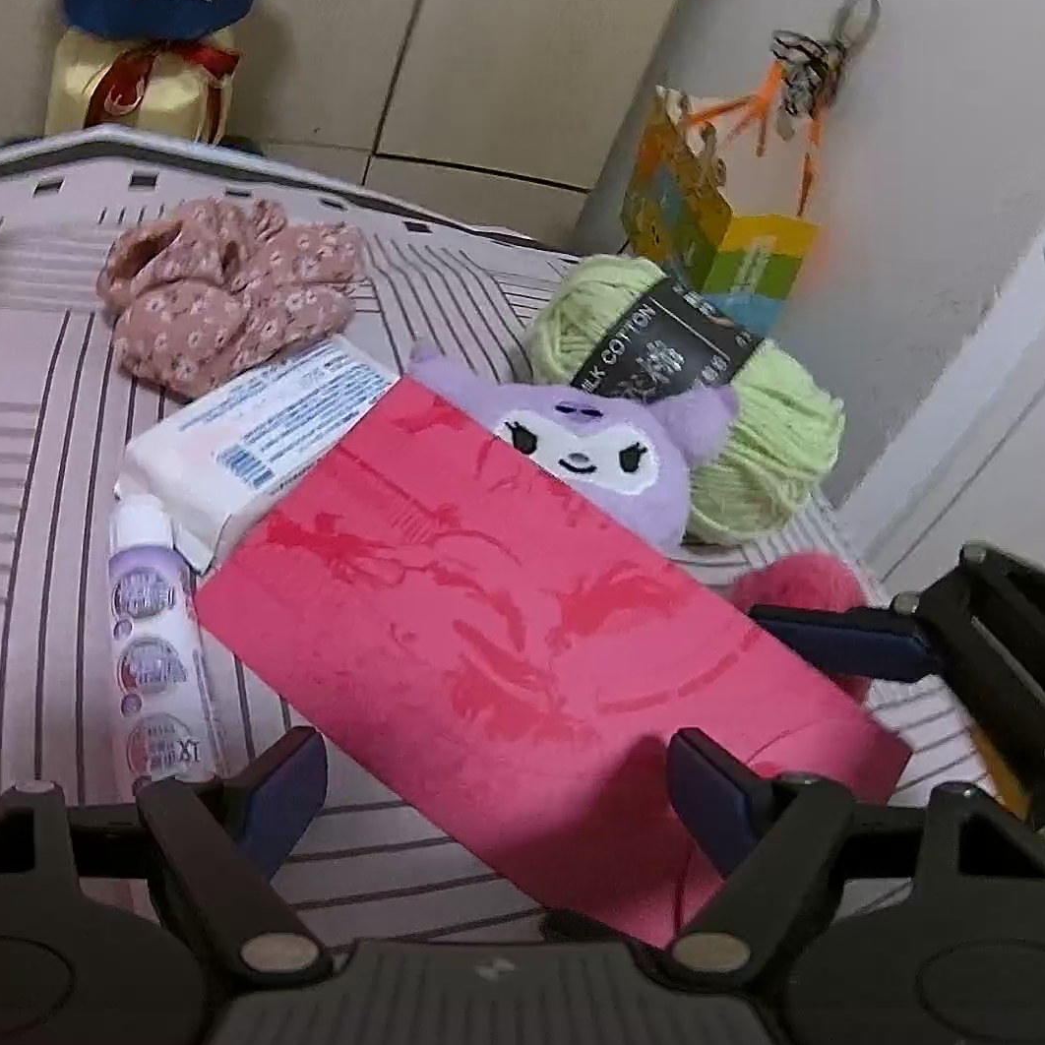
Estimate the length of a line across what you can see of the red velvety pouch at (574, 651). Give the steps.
Physical size ≈ 8.9 cm
Endpoints: (440, 828), (653, 549)
Size in pixels = sqrt((653 - 440)^2 + (828 - 549)^2) = 351 px
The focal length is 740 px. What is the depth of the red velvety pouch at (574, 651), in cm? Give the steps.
Distance = focal length * physical size / size in pixels = 740 * 8.9 / 351 = 18.8 cm
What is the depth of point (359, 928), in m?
0.143
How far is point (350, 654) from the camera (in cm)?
17.8
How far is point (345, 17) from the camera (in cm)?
69.9
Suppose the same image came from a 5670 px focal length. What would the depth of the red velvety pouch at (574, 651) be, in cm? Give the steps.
Distance = focal length * physical size / size in pixels = 5670 * 8.9 / 351 = 143.8 cm
